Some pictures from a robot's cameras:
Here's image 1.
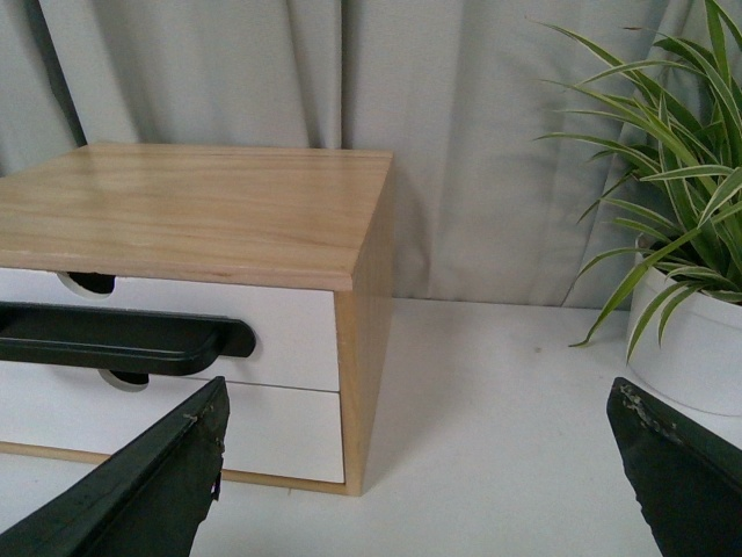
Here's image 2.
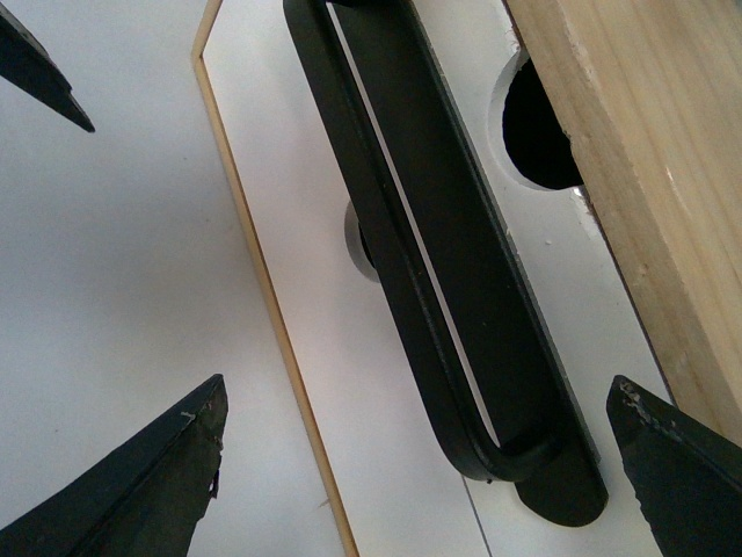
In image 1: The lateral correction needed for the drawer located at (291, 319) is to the left.
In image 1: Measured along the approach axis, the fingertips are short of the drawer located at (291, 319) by 15.6 centimeters.
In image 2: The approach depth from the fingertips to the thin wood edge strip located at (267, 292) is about 15.5 centimeters.
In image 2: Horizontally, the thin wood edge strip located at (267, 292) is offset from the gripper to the left.
